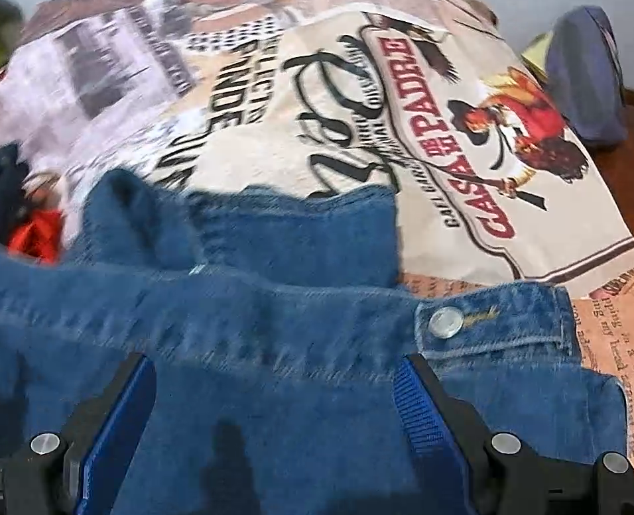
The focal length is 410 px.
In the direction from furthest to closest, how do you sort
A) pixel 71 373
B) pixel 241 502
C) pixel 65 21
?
pixel 65 21 → pixel 71 373 → pixel 241 502

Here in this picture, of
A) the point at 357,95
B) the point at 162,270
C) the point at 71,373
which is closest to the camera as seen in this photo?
the point at 71,373

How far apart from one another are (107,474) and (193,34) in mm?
540

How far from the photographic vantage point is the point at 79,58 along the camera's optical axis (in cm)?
42.1

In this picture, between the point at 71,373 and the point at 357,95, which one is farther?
the point at 357,95

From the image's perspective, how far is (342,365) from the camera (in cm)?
18.8

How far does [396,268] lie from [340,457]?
9.7cm

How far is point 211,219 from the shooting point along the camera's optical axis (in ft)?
0.71

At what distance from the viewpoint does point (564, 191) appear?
32.6cm

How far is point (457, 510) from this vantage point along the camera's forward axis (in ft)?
0.21

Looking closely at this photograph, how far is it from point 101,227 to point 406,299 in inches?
6.67

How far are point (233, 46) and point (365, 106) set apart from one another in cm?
20.7

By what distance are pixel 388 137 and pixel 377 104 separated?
3.4 cm

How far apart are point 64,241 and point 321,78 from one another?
0.28m

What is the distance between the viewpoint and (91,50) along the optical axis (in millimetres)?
427

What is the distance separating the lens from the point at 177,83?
17.39 inches

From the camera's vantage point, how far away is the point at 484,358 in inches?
6.85

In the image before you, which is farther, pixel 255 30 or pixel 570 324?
pixel 255 30

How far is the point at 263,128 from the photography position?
1.037 feet

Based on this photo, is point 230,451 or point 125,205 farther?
point 125,205

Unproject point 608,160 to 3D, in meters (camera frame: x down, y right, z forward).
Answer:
(-0.307, 0.955, 1.049)

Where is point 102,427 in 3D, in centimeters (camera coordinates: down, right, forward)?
(3.6, -4.4, 7.2)

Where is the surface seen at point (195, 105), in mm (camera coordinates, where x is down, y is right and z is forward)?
(-166, -128, 407)
